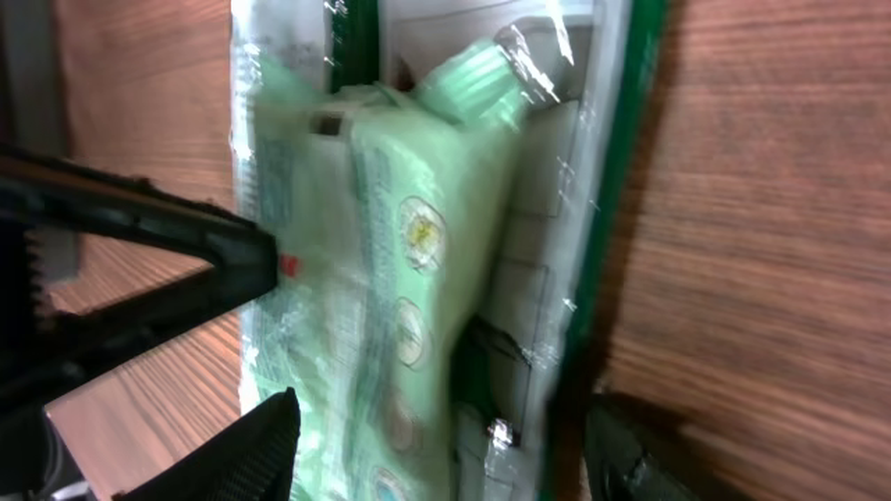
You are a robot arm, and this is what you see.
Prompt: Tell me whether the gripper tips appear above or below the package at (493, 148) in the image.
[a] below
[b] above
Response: a

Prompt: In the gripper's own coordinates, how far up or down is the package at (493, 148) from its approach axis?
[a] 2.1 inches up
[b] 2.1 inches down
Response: a

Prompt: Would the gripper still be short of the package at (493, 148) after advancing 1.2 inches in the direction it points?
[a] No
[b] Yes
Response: a

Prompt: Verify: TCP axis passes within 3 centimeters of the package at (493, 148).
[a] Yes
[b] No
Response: b

